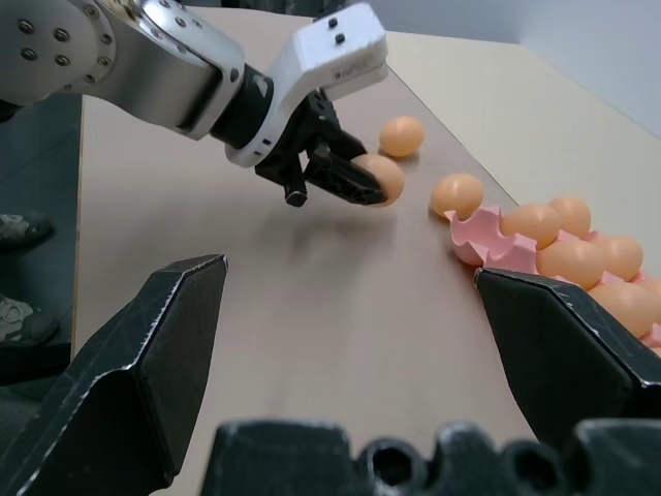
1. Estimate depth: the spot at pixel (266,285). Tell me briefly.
About 26.9 centimeters.
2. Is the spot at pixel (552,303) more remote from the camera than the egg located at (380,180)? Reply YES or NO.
NO
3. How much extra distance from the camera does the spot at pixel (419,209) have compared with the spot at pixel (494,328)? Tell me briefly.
That's about 27.1 centimeters.
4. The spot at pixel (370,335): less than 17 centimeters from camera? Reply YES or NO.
NO
